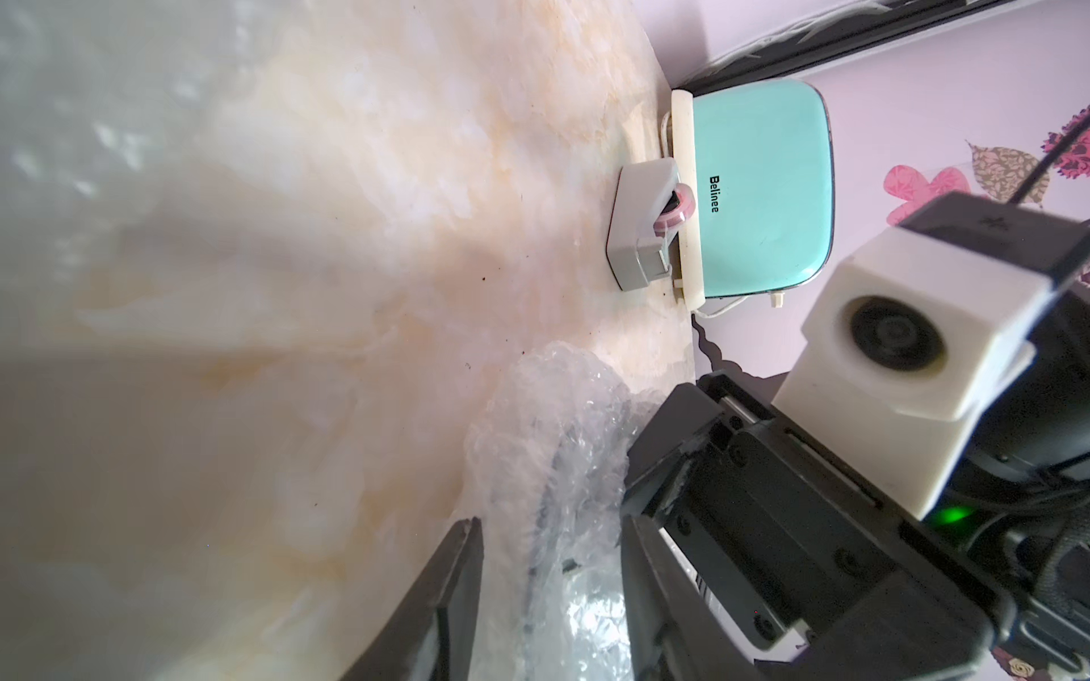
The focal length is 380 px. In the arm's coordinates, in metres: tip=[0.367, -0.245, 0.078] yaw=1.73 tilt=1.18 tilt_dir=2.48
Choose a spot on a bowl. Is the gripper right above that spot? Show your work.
Bowl: pixel (545, 484)
Spot straight below the gripper: (379, 515)
Offset right in the image ≈ 0.014 m
Offset up in the image ≈ 0.011 m
Image right, in the arm's axes = (cos(yaw), sin(yaw)) = (cos(1.73), sin(1.73)) = (-0.159, 0.987)
Image up, in the arm's axes = (-sin(yaw), cos(yaw)) = (-0.987, -0.159)
Move = offset right × image right + offset up × image up = 0.014 × (-0.159, 0.987) + 0.011 × (-0.987, -0.159) = (-0.013, 0.012) m
Goal = tip + move = (0.367, -0.245) + (-0.013, 0.012) = (0.354, -0.233) m
Distance to move = √((-0.013)² + 0.012²) = 0.018 m
Lined up (within 0.02 m)? 0.018 < 0.02, so yes
